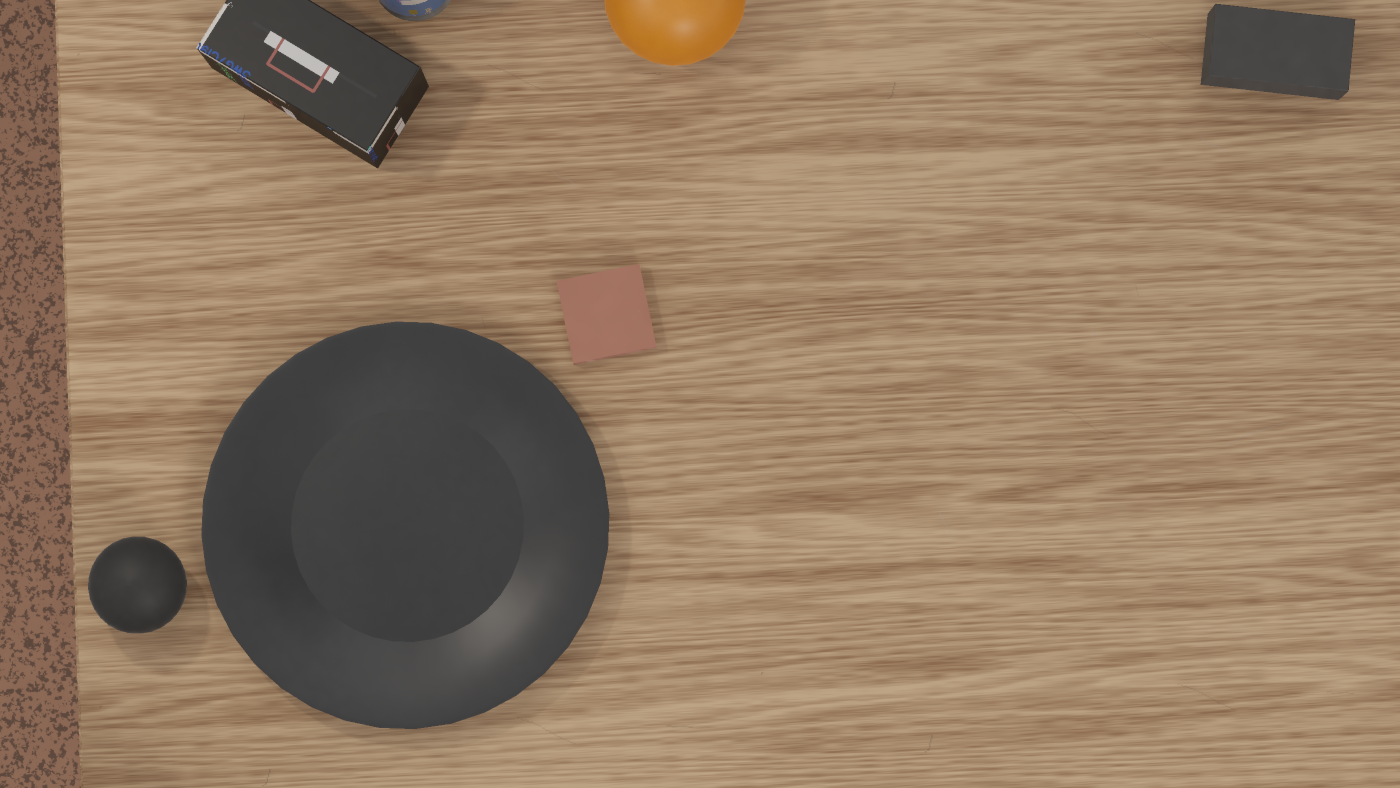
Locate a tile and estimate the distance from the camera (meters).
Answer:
(606, 314), 1.908 meters

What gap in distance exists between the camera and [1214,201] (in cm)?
192.6

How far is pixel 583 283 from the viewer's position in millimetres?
1910

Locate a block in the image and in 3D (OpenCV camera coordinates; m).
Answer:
(1278, 51), at (0.342, -0.203, 1.903)

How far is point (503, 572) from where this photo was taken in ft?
6.232

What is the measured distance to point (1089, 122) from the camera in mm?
1930

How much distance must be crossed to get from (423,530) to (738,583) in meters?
0.189

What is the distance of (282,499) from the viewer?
190.1 centimetres

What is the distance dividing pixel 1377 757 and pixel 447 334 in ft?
1.977

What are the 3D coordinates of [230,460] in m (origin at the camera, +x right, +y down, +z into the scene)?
(-0.276, 0.039, 1.893)

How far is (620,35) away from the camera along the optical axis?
1887 millimetres

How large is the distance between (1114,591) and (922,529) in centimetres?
11.9

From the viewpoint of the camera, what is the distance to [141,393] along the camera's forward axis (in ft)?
6.274

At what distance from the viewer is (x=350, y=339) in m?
1.899

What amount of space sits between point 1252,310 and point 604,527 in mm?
408

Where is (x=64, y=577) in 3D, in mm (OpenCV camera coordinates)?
(-560, 162, 2835)
